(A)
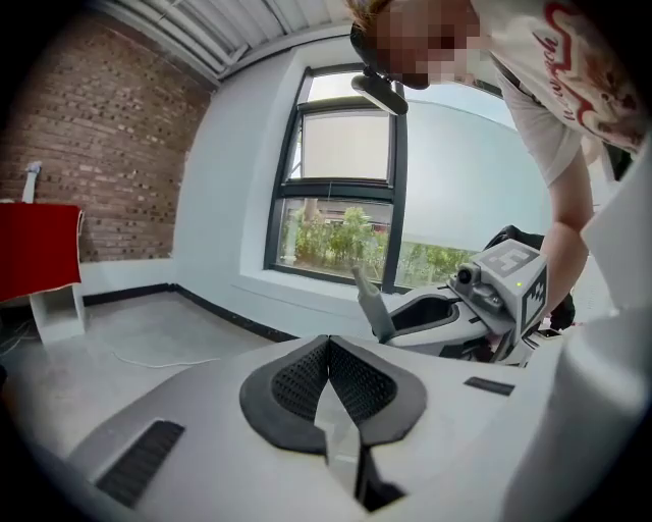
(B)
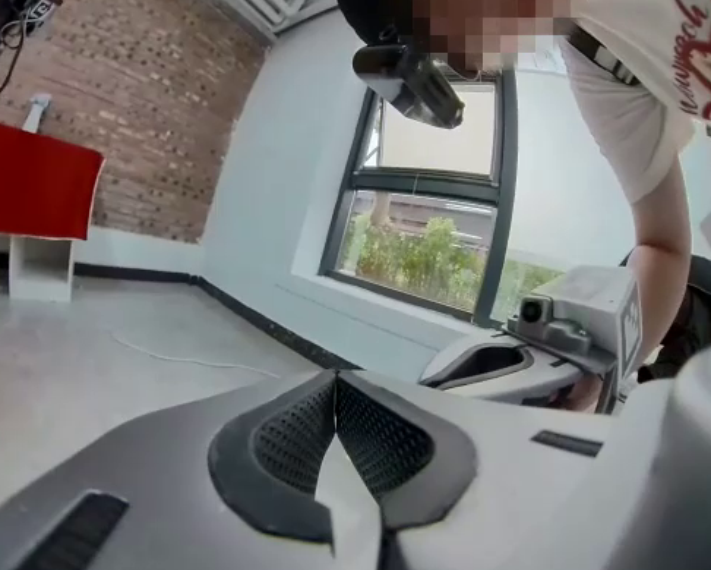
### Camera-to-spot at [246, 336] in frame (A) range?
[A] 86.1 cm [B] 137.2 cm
[A] 86.1 cm

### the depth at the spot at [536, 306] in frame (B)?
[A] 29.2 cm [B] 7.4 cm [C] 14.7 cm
[C] 14.7 cm

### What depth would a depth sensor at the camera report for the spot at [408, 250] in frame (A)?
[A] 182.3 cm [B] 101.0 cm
[B] 101.0 cm

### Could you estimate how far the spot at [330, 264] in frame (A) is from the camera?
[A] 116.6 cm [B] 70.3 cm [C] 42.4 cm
[A] 116.6 cm

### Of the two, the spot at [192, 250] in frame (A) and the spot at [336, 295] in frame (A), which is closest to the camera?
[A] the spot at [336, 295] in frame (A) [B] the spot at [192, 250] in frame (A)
[A] the spot at [336, 295] in frame (A)

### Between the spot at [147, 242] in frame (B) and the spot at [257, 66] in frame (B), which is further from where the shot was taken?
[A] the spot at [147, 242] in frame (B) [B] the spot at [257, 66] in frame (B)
[B] the spot at [257, 66] in frame (B)

